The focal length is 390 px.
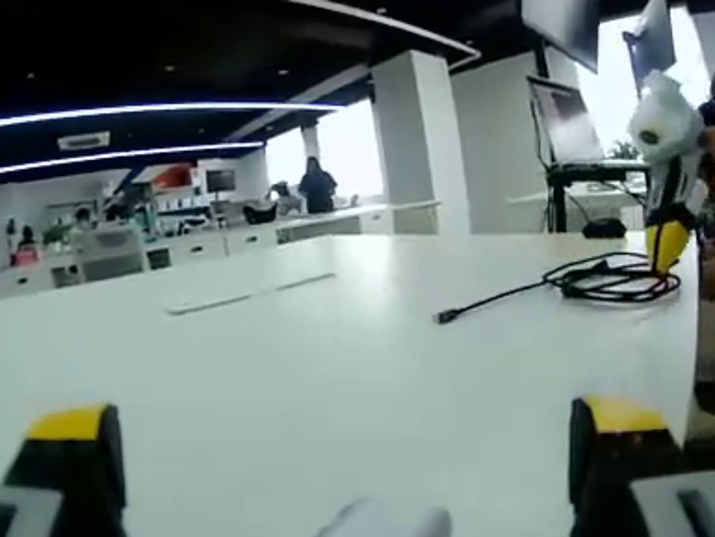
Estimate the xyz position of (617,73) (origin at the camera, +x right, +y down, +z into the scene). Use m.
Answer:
(2.812, -1.962, 3.093)

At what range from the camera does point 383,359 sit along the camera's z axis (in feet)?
1.066

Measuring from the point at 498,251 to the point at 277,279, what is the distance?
42.0 cm

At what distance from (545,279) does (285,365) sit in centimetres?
32.7

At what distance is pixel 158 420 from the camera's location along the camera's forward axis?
0.240 m

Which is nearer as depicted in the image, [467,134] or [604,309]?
[604,309]

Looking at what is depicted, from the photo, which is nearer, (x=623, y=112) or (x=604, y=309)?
(x=604, y=309)

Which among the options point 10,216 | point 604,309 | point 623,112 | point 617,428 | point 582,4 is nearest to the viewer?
point 617,428

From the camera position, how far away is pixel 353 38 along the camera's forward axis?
3873 mm

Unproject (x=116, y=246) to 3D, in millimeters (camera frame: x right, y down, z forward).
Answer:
(-1309, -92, 1839)

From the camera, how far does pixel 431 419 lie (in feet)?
0.736

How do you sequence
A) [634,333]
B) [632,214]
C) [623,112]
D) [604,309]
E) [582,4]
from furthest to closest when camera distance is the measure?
[623,112]
[632,214]
[582,4]
[604,309]
[634,333]

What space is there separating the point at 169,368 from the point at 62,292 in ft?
2.449

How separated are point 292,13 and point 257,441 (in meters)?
3.879

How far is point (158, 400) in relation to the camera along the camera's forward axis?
27.2 centimetres

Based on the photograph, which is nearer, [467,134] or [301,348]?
[301,348]

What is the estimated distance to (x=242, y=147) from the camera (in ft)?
20.013

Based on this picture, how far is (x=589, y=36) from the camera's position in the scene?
0.905 meters

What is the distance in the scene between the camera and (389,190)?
5026 mm

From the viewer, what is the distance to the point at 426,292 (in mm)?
508

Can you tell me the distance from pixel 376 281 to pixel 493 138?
4.951 meters

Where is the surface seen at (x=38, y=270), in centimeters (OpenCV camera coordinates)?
(-187.5, 7.0, 174.6)

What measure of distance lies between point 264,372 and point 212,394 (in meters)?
0.052
